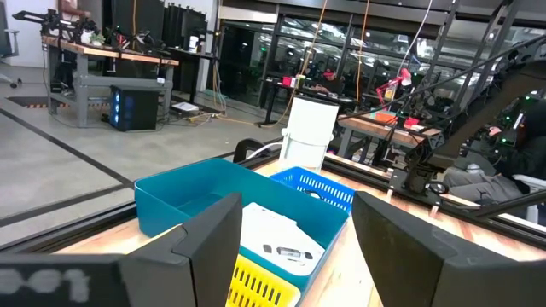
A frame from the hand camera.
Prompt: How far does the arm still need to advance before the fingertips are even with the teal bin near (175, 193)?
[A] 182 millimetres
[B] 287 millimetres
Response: B

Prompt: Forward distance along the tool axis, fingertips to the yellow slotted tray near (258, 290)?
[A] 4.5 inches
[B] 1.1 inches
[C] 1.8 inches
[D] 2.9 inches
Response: A

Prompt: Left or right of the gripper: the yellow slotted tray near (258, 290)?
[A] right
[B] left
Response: B

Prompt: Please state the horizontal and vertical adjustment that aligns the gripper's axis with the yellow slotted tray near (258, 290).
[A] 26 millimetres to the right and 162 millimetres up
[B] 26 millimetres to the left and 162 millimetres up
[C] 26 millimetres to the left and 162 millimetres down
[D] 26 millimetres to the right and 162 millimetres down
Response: C

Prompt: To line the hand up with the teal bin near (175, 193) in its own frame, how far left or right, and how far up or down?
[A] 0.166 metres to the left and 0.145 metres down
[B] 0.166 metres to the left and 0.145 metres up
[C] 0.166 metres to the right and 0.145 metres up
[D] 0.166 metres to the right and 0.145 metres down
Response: A

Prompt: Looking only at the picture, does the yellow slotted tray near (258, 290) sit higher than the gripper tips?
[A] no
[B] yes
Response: A

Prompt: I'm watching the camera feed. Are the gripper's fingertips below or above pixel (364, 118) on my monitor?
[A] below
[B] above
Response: A

